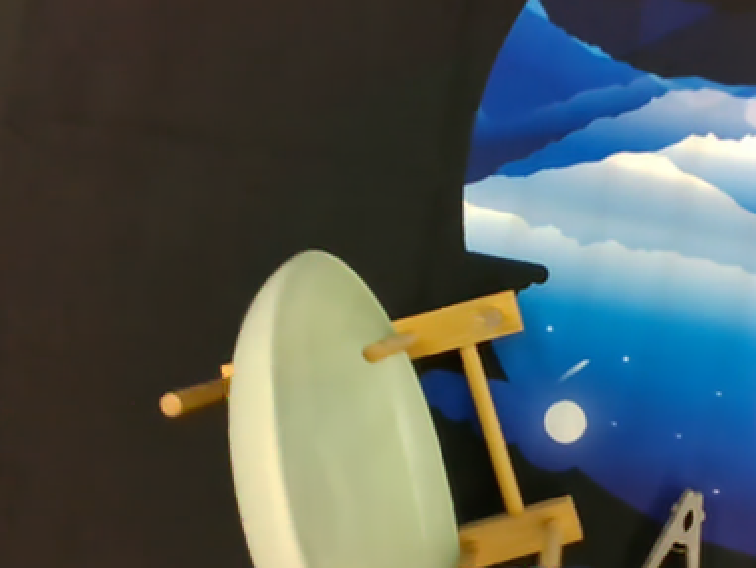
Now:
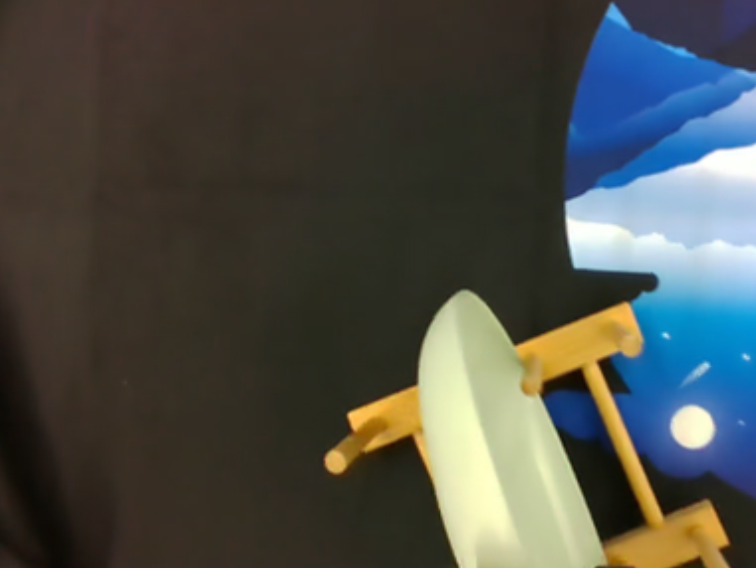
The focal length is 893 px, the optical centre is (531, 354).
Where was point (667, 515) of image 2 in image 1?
[528, 506]
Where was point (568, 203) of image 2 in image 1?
[467, 187]
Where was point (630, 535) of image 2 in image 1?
[486, 521]
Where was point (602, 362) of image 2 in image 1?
[481, 346]
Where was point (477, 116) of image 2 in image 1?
[389, 89]
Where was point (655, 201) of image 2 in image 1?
[555, 195]
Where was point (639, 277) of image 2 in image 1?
[530, 267]
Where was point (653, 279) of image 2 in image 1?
[543, 271]
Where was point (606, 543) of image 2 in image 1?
[462, 527]
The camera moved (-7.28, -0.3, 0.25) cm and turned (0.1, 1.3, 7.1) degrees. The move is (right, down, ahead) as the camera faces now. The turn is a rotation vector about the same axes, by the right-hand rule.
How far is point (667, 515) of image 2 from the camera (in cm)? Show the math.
Match in image 1: (528, 506)
Lens distortion: small
With the camera's turn undone = (528, 506) rotated by (-0.1, -1.3, -7.1) degrees = (527, 508)
Disparity in x = 527 − 667 = -140 px
Pixels from centre = 527 − 531 = -4 px
Depth = (focal length × move right − pixels from centre × move ahead) ÷ disparity = (893 × (-7.28) − (-4) × 0.25) ÷ (-140) = (-6501.04 − (-1)) ÷ (-140) = -6500.04 ÷ (-140) = 46.4 cm
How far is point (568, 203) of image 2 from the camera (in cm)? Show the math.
Match in image 1: (467, 187)
Lens distortion: small
With the camera's turn undone = (467, 187) rotated by (-0.1, -1.3, -7.1) degrees = (427, 199)
Disparity in x = 427 − 568 = -141 px
Pixels from centre = 427 − 531 = -104 px
Depth = (focal length × move right − pixels from centre × move ahead) ÷ disparity = (893 × (-7.28) − (-104) × 0.25) ÷ (-141) = (-6501.04 − (-26)) ÷ (-141) = -6475.04 ÷ (-141) = 45.9 cm
